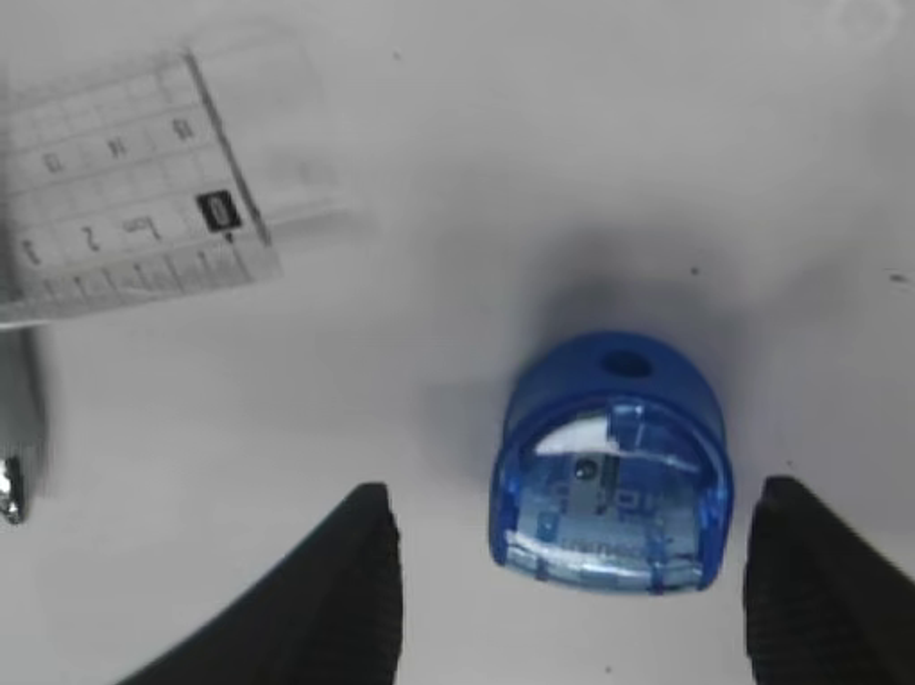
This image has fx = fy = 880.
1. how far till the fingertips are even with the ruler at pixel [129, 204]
12 mm.
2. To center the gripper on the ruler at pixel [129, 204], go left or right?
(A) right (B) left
B
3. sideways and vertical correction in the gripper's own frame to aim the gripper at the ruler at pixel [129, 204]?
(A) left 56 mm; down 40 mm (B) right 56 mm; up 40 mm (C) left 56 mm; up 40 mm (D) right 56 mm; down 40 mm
C
